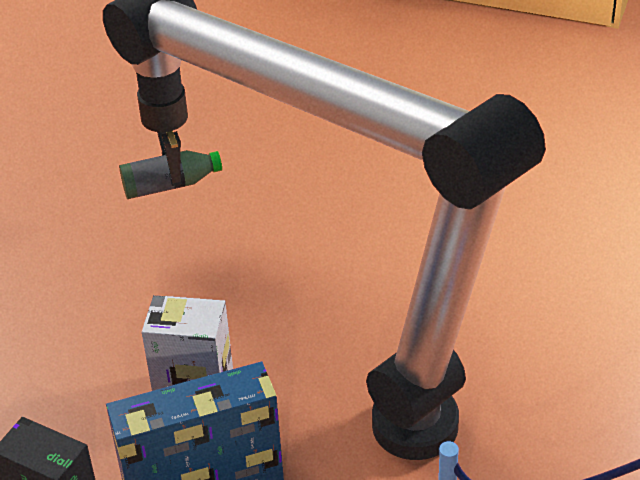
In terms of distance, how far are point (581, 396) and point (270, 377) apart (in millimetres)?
426

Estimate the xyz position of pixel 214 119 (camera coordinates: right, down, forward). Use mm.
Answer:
(-178, -203, 2396)

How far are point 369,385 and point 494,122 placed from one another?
506 mm

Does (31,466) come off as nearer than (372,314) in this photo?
Yes

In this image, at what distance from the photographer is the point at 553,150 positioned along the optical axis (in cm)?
230.6

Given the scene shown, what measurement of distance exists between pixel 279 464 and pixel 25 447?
0.321 meters

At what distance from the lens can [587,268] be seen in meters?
2.107

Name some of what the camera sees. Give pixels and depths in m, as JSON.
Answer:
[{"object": "bottle", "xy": [160, 175], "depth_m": 2.045}]

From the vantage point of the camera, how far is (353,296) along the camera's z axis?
2.082 m

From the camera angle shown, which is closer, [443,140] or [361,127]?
[443,140]

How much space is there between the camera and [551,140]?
7.626 ft

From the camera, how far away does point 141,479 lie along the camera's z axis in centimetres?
173.8

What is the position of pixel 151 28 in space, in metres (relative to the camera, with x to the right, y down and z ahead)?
(-0.217, -0.272, 1.833)

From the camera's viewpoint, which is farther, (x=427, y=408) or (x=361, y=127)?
(x=427, y=408)

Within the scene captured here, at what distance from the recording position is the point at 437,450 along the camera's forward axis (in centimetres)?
185.2

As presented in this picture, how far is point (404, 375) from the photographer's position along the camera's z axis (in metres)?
1.780

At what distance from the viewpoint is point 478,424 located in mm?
1900

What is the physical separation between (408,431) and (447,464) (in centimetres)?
25.4
